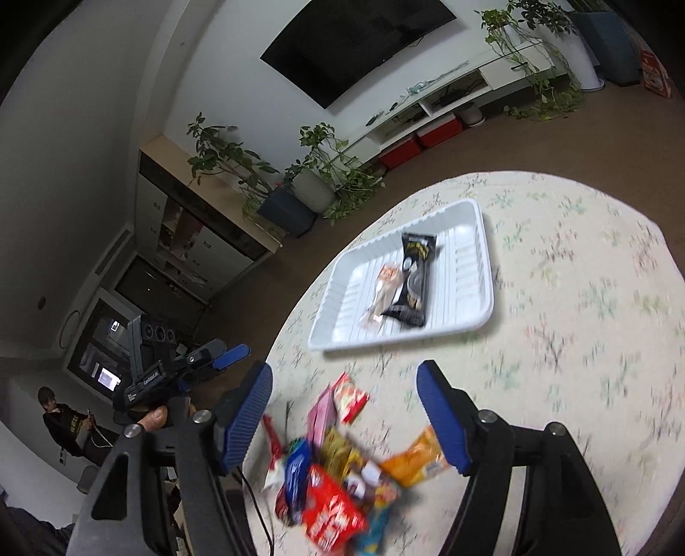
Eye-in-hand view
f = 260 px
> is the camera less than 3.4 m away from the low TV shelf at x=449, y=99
Yes
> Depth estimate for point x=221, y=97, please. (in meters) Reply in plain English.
I'd say 1.79 m.
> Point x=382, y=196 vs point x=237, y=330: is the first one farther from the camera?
No
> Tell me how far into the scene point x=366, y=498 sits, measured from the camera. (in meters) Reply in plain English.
Its depth is about 0.17 m.
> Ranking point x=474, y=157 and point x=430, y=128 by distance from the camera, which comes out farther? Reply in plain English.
Point x=430, y=128 is deeper.
